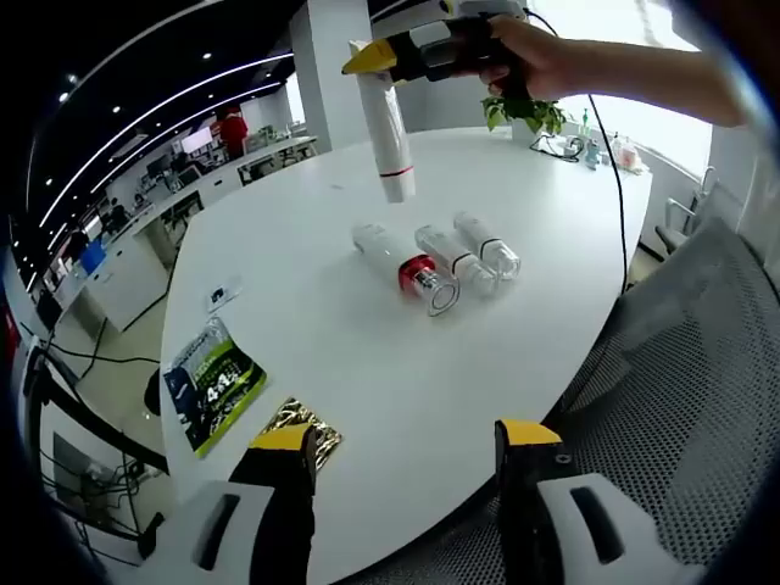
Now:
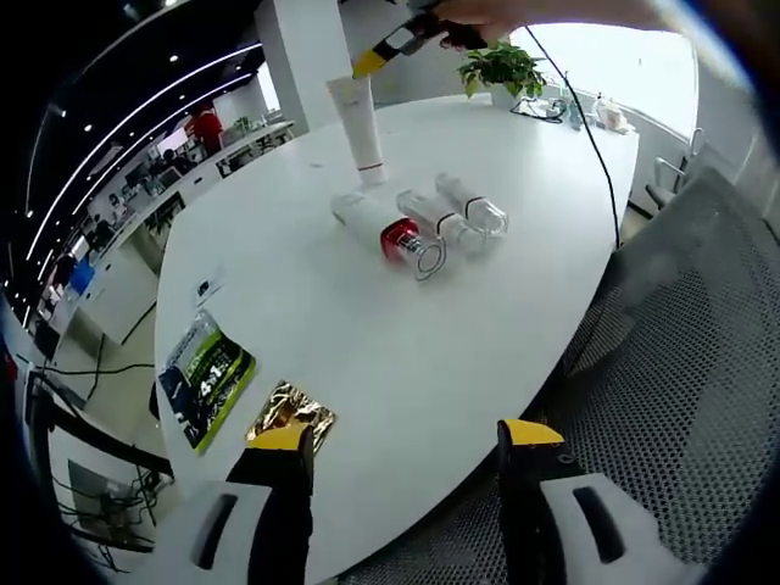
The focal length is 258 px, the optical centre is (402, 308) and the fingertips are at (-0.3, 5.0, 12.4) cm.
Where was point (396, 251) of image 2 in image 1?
[412, 286]
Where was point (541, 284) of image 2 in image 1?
[547, 328]
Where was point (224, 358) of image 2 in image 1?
[234, 368]
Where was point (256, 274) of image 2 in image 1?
[272, 290]
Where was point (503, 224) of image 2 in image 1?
[516, 268]
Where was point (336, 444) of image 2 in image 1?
[341, 462]
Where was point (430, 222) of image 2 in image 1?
[447, 260]
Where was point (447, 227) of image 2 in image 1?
[463, 267]
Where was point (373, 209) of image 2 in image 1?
[393, 241]
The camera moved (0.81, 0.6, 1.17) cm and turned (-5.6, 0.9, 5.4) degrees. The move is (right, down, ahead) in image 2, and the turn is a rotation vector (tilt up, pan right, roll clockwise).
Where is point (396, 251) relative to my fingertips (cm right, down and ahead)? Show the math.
Match in image 1: (412, 286)
Lens distortion: small
Without the rotation = (412, 286) rotated by (5.6, -0.9, -5.4) degrees = (405, 260)
Disparity in x = 405 − 396 = 9 px, too small to triangulate
Depth by eye ≈ 23.5 cm
Right of the camera = (x − centre x) × depth / focal length = (396 − 402) × 23.5 / 258 = -0.5 cm
Down from the camera = (y − centre y) × depth / focal length = (251 − 308) × 23.5 / 258 = -5.2 cm
From the fingertips = (right, down, depth) − fingertips = (-0.5, -5.2, 23.5) − (-0.3, 5.0, 12.4) = (-0.2, -10.2, 11.1) cm
Between the fingers? no
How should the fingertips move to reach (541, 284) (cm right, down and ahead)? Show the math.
Match in image 1: (547, 328)
Lens distortion: too large to triangulate
Depth by eye ≈ 21.2 cm
Right of the camera ≈ 12.8 cm
Down from the camera ≈ -2.2 cm
From the fingertips = (right, down, depth) − fingertips = (12.8, -2.2, 21.2) − (-0.3, 5.0, 12.4) = (13.1, -7.2, 8.8) cm
Between the fingers? no
